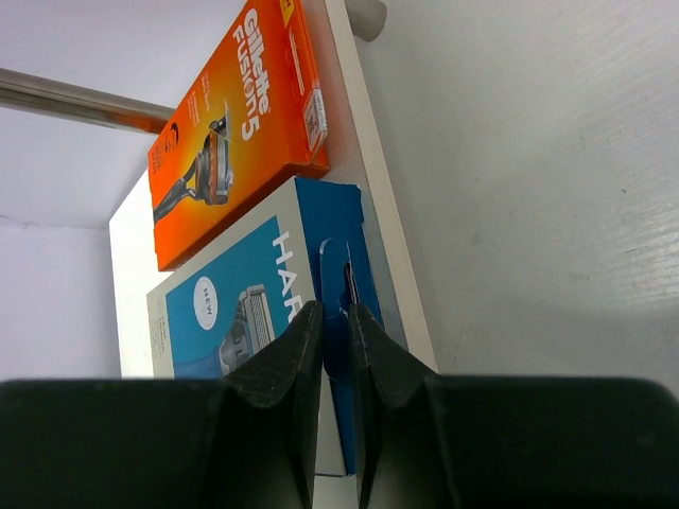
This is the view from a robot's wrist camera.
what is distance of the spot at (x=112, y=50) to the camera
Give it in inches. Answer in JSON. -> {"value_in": 15.6}
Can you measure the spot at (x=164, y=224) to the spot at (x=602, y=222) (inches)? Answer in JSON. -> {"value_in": 10.2}
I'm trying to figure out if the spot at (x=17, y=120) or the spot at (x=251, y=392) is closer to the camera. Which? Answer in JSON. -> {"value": "spot at (x=251, y=392)"}
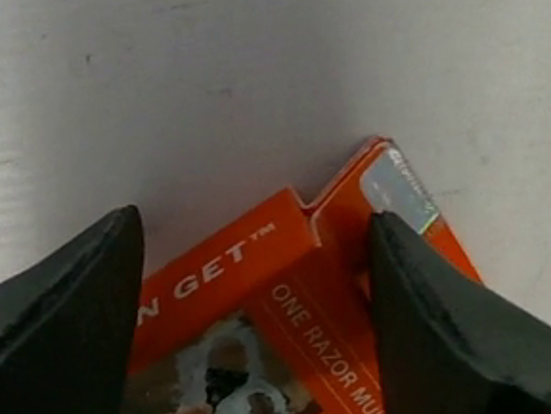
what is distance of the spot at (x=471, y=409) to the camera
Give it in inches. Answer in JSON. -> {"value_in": 2.6}
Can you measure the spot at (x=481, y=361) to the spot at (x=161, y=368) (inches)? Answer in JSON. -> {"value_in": 2.9}
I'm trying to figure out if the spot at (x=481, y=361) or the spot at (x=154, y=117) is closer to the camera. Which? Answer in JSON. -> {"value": "spot at (x=481, y=361)"}
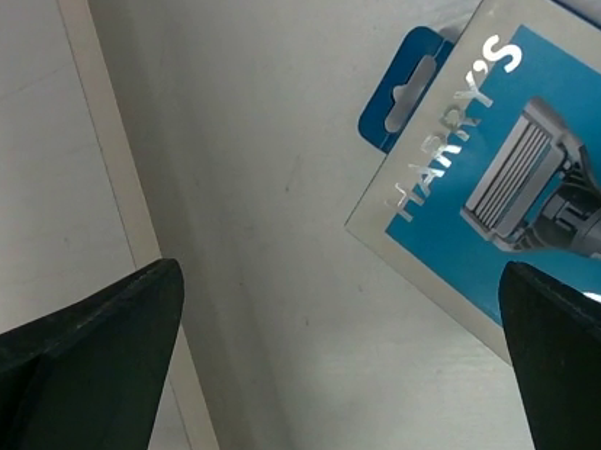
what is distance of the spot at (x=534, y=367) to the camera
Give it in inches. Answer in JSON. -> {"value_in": 4.7}
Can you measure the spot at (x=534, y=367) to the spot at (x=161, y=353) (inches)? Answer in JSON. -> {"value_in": 3.3}
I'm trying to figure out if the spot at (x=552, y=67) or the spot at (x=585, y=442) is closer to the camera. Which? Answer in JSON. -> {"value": "spot at (x=585, y=442)"}
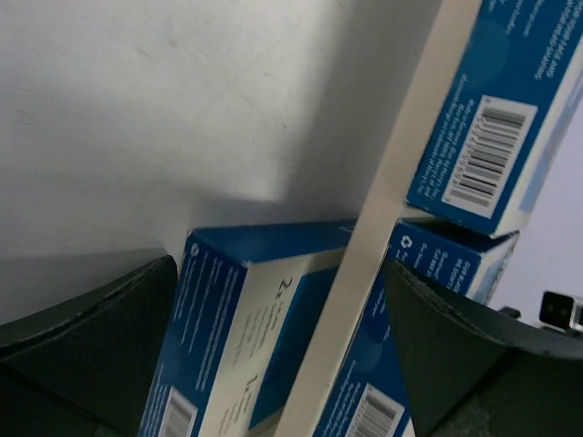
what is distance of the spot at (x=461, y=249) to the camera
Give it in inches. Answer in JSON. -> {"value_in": 5.6}
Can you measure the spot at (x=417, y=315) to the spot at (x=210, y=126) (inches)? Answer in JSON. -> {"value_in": 3.8}
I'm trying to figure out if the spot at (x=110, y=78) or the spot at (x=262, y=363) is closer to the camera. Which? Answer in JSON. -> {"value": "spot at (x=110, y=78)"}
